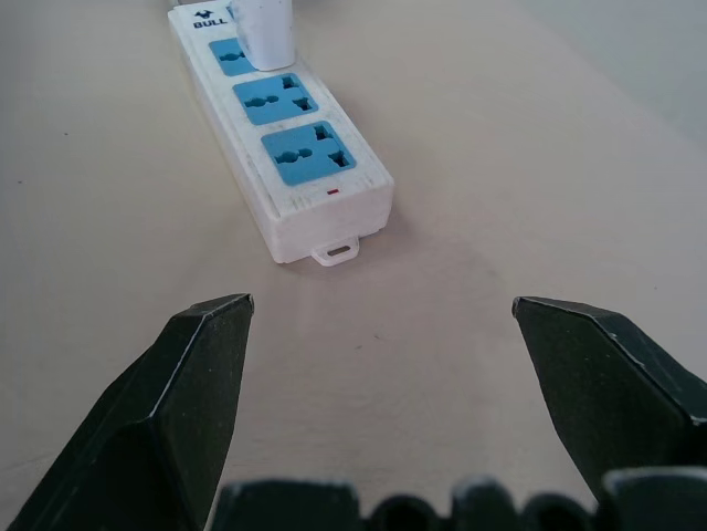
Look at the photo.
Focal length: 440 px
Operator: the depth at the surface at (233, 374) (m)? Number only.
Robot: 0.091
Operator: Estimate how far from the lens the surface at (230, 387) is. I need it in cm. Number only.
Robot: 8.7
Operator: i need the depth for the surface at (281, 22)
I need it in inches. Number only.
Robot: 8.1
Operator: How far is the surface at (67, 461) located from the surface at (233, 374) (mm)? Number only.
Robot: 38
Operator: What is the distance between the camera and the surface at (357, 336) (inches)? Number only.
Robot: 7.1
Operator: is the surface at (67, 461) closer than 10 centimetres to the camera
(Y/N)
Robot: Y
